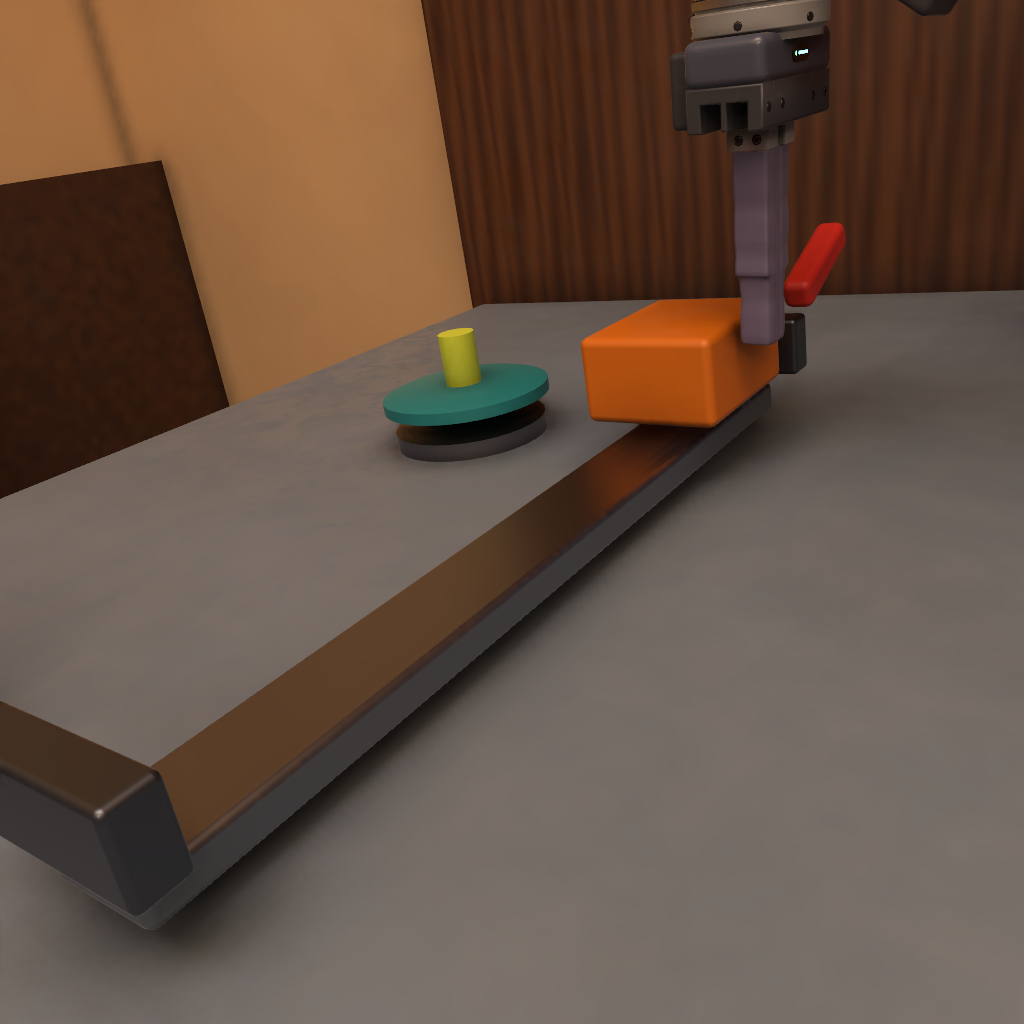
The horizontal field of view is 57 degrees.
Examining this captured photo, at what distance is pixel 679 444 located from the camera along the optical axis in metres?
0.528

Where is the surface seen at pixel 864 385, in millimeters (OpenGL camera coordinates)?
(246, 88, -662)

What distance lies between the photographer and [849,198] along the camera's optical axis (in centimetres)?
91.0

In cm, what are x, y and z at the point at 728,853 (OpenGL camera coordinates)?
(6.4, -10.1, -28.1)

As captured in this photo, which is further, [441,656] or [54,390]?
[54,390]

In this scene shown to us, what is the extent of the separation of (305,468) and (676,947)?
0.494 metres

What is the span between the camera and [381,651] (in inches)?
14.41

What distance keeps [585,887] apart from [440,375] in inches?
19.29

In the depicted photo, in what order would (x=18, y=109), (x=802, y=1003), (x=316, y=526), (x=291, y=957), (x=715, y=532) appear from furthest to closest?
1. (x=18, y=109)
2. (x=316, y=526)
3. (x=715, y=532)
4. (x=291, y=957)
5. (x=802, y=1003)

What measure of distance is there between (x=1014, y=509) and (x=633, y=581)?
187 millimetres

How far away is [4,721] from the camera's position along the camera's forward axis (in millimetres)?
277

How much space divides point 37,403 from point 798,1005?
1437 millimetres

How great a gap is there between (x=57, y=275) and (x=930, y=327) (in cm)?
121.8

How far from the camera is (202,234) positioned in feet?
5.069

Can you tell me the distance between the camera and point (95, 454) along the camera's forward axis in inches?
58.74

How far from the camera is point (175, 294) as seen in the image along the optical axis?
1576 mm

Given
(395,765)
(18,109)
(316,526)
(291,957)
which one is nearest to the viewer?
(291,957)

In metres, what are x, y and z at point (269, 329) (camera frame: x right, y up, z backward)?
(-0.394, 0.297, -1.544)

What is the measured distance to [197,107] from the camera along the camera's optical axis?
143.5 centimetres

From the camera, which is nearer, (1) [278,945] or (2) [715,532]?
(1) [278,945]

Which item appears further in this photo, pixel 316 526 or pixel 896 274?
pixel 896 274

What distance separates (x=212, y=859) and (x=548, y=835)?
10.2 cm

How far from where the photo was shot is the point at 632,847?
0.289 meters
